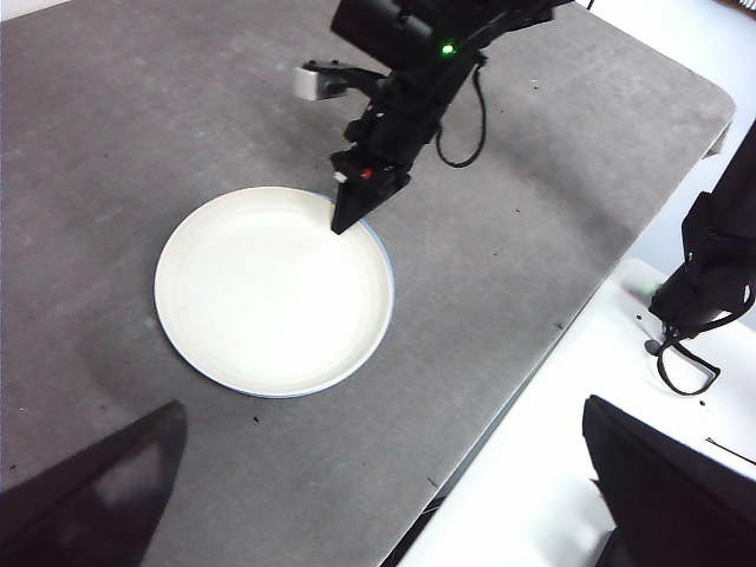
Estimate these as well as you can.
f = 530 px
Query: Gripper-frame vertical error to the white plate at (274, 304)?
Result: Move 127 mm down.
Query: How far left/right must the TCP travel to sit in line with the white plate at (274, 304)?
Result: Close to 109 mm to the left.
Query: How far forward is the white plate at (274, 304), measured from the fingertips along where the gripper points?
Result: Looks like 371 mm.
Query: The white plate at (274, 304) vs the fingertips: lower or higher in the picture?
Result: The white plate at (274, 304) is higher in the picture.
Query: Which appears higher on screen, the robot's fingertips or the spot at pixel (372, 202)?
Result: In the picture, the spot at pixel (372, 202) appears higher than the robot's fingertips.
